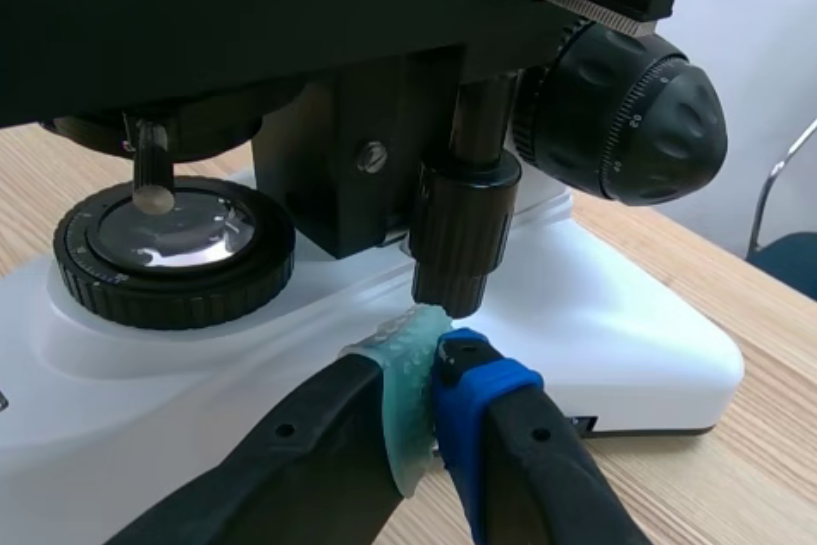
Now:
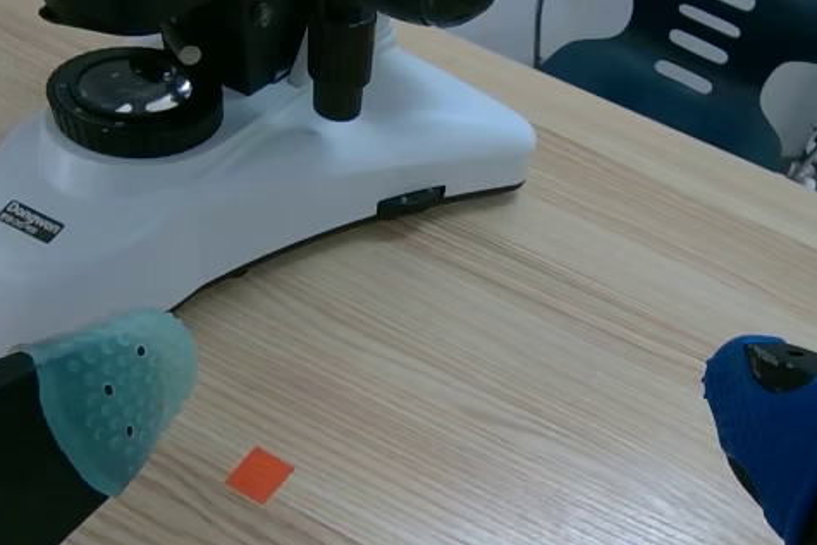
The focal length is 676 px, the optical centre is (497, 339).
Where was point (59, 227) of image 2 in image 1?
[0, 406]
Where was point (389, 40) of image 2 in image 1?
[562, 209]
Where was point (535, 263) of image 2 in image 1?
out of view
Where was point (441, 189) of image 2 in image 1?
[590, 421]
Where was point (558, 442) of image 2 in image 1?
out of view
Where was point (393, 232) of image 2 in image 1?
hidden
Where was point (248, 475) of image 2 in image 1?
out of view
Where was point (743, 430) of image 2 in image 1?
on the gripper
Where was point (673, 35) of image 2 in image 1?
out of view
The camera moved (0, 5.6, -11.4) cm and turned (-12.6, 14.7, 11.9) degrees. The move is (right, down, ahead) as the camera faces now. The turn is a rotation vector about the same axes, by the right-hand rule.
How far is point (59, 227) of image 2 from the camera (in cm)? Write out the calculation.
Match in image 1: (0, 406)
Lens distortion: too large to triangulate
Estimated depth ≈ 25.2 cm
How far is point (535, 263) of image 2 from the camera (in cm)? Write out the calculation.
Match in image 1: out of view, so can't triangulate
Estimated depth ≈ 38.3 cm
